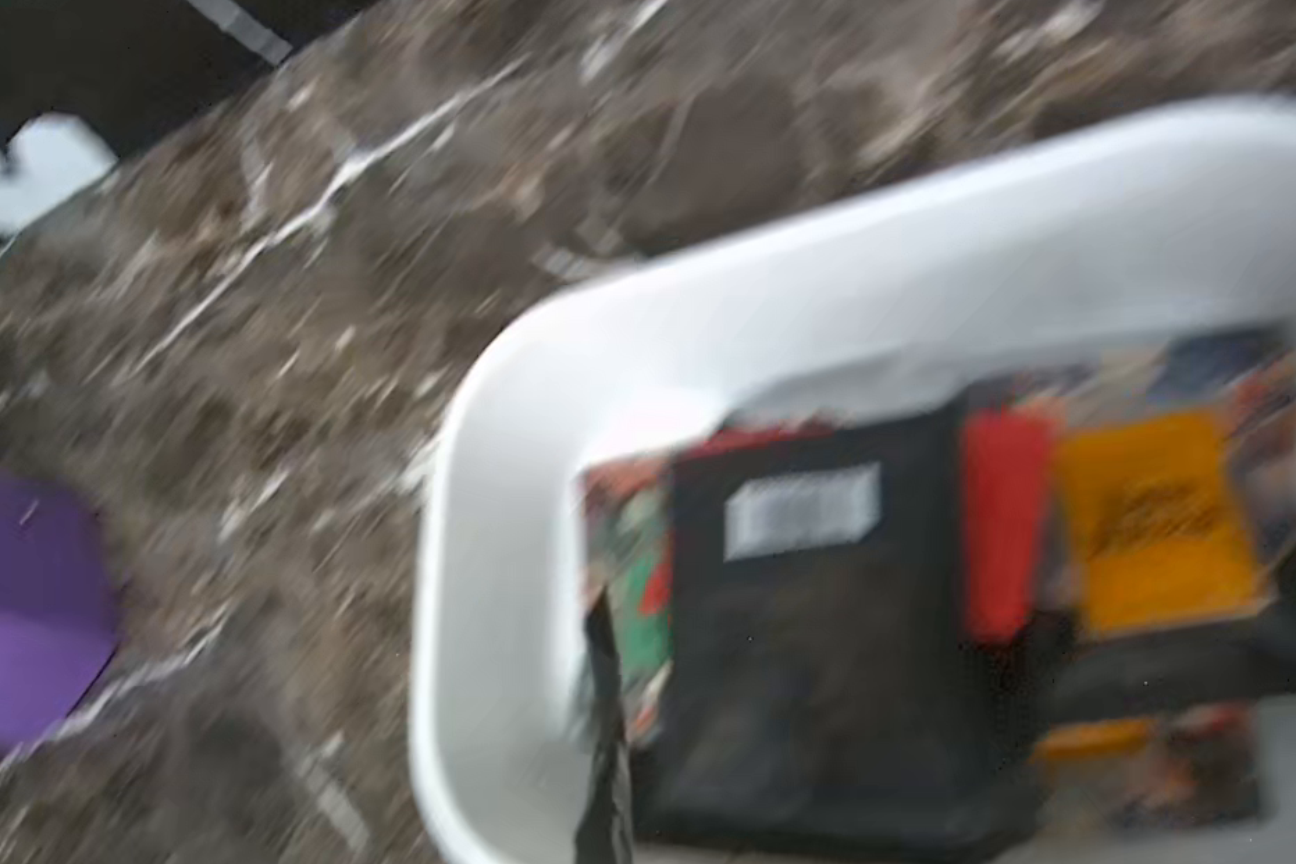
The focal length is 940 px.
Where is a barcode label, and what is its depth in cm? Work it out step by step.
Location: (816, 508)
Edge pixels: (725, 522), (879, 500)
Apparent span = sqrt((879 - 725)^2 + (522 - 500)^2) = 156 px
Real span: about 3.9 cm
Distance = focal length * real span / apparent span = 940 * 3.9 / 156 = 23.5 cm
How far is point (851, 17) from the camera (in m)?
0.32
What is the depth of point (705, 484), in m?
0.26
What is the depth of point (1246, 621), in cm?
21.2
